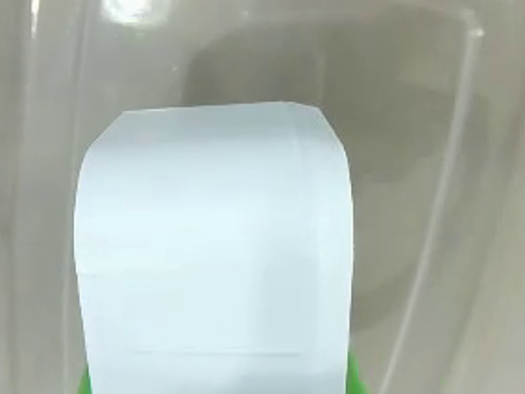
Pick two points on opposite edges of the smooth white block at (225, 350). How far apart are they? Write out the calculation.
Real size ≈ 4.2 cm
Edges: (87, 350), (346, 350)
Size in pixels = 346 - 87 = 259 px
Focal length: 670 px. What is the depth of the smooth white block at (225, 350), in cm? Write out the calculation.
Depth = focal length × real size / size in pixels = 670 × 4.2 / 259 = 10.9 cm
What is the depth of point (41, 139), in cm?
21.3
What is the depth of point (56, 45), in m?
0.201
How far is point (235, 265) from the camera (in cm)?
10.3
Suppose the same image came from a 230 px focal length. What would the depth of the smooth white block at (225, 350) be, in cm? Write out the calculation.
Depth = focal length × real size / size in pixels = 230 × 4.2 / 259 = 3.7 cm
